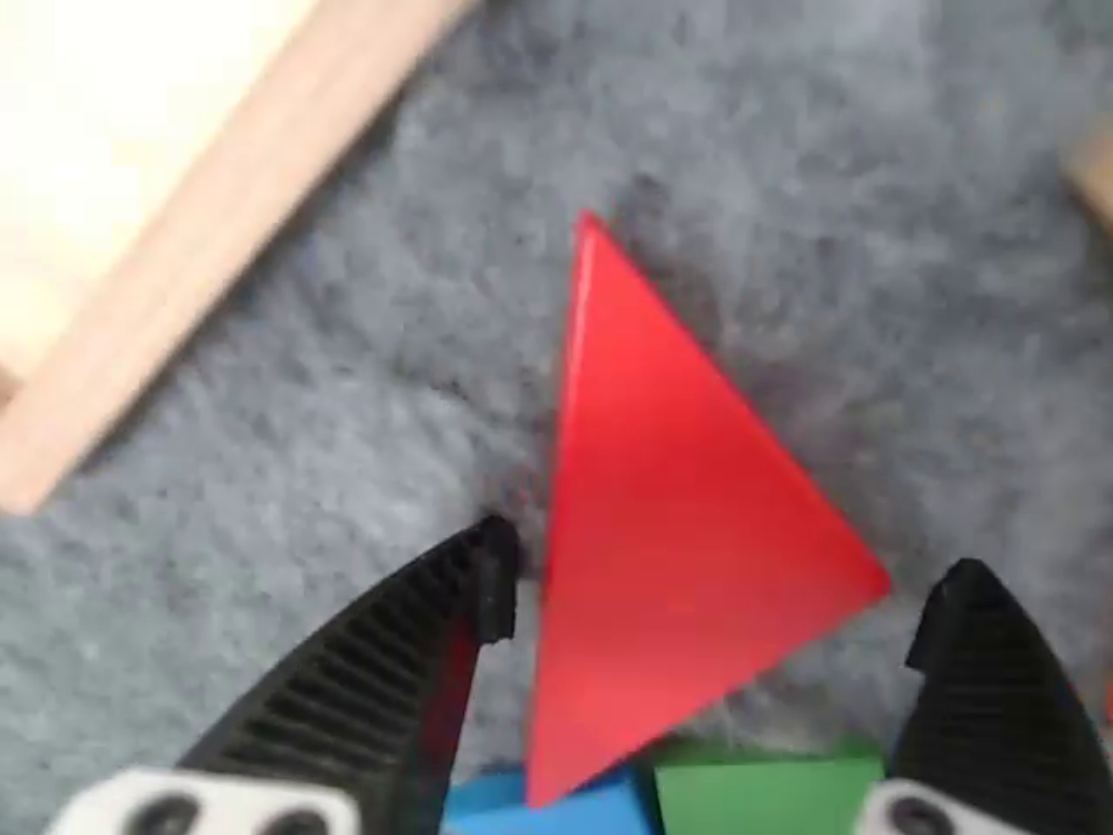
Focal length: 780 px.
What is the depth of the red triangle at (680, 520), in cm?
10.6
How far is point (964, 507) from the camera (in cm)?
11.1
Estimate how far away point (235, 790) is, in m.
0.071
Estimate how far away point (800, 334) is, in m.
0.100
